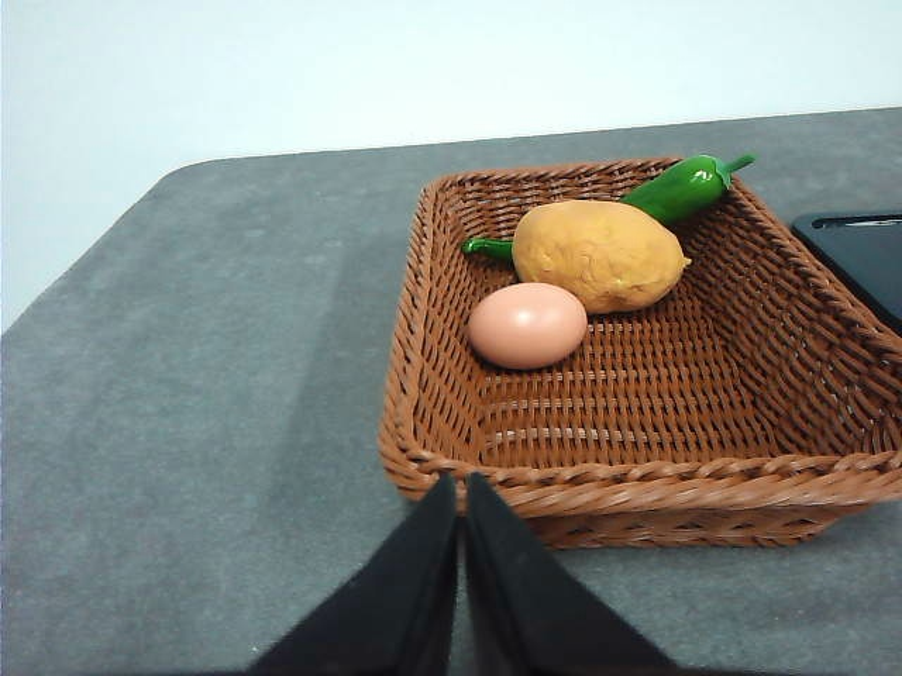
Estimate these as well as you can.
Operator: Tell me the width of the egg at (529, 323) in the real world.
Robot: 5.9 cm
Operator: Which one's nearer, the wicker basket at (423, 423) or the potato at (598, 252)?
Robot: the wicker basket
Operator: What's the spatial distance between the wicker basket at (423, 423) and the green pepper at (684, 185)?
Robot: 23.2 cm
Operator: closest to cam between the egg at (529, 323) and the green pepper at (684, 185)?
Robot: the egg
